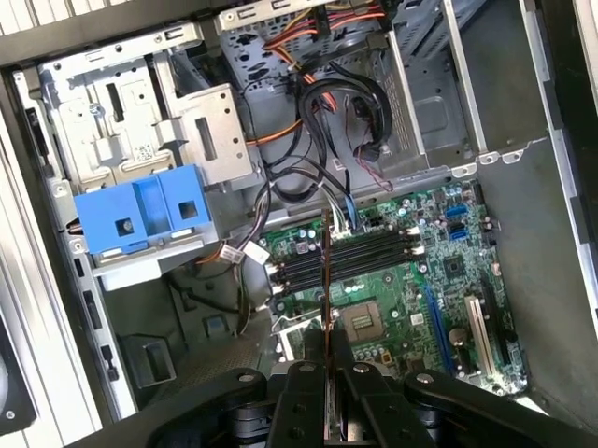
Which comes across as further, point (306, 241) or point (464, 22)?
point (306, 241)

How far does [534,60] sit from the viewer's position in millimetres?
232

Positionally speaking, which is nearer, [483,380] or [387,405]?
[387,405]

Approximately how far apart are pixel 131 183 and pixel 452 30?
0.769ft

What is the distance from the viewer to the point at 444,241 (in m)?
0.39

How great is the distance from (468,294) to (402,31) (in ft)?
0.89

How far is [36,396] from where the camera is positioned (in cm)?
42.4

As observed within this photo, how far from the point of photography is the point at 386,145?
0.32 metres

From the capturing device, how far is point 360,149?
0.34 meters

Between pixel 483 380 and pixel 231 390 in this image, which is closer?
pixel 231 390

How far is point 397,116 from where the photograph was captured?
0.943 ft

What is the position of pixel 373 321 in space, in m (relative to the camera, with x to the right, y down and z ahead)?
(0.079, 0.101, 0.397)

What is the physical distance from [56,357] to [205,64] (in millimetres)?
287

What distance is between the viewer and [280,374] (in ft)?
0.38

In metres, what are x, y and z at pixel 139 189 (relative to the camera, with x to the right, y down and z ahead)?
(-0.105, -0.025, 0.241)

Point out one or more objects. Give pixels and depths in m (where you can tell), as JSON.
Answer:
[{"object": "ram", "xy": [326, 281]}, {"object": "green motherboard", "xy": [411, 281], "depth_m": 0.395}]

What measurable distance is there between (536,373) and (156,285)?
1.335 ft

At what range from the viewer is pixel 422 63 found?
381 mm
